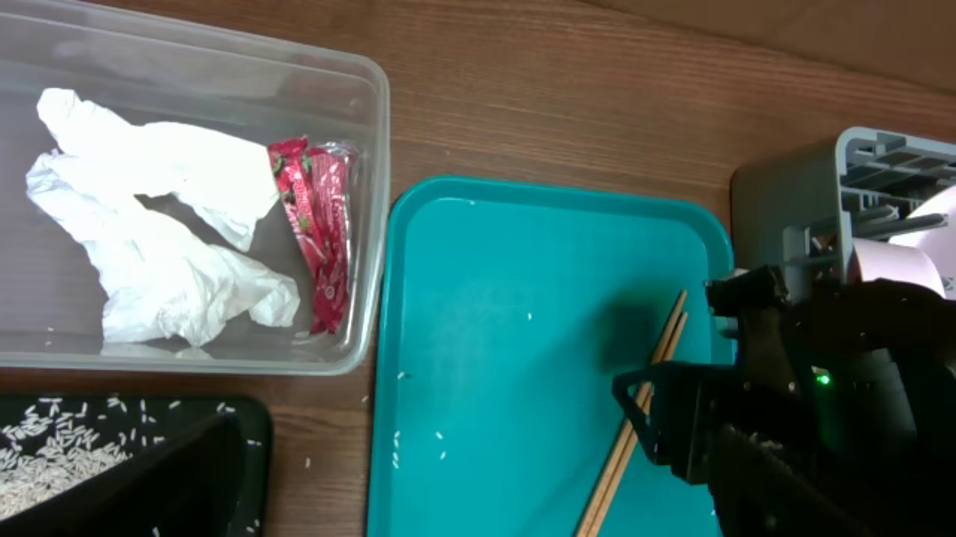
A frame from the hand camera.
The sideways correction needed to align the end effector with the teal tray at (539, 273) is 5 centimetres to the right.
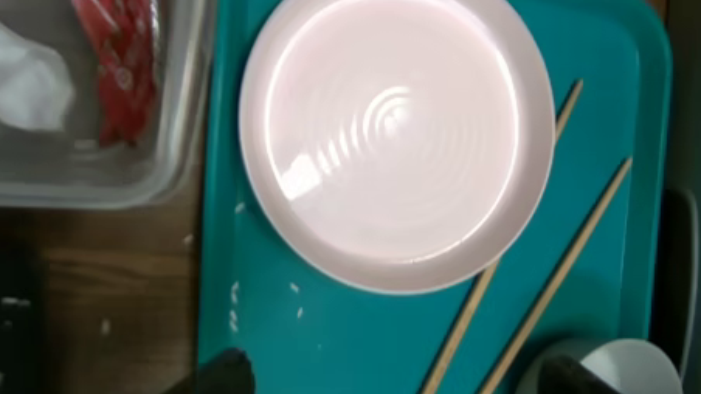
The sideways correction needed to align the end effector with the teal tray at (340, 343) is 3 centimetres to the left.
